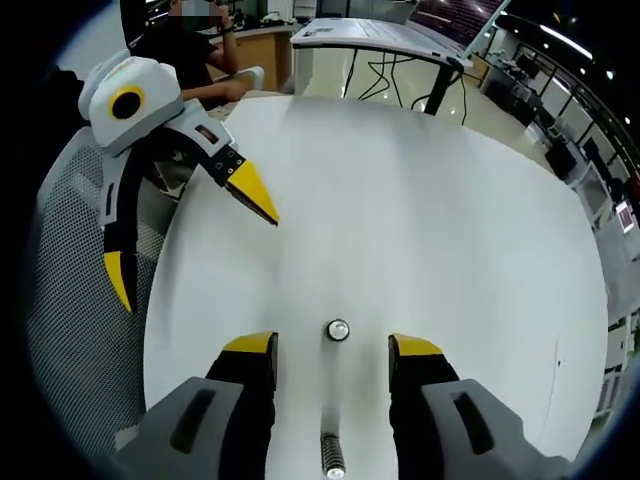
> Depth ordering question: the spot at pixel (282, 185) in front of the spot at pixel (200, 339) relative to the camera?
No.
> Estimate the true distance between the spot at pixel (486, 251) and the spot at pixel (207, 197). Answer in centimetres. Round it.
35
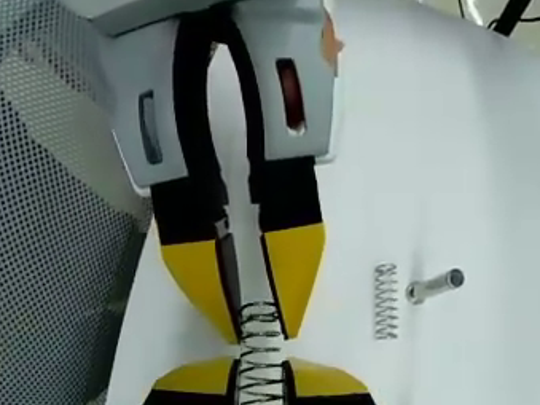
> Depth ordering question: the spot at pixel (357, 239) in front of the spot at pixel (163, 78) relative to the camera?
No.
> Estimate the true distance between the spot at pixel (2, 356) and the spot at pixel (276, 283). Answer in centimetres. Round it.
19
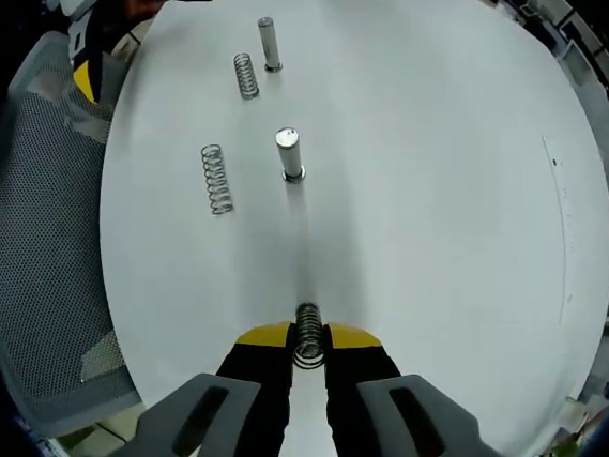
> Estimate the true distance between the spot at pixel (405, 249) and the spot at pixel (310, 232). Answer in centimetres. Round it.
7
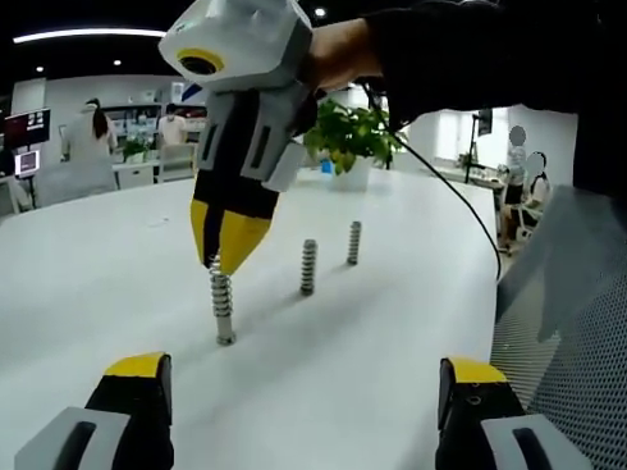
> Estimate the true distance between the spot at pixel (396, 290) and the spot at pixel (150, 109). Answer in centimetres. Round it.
557
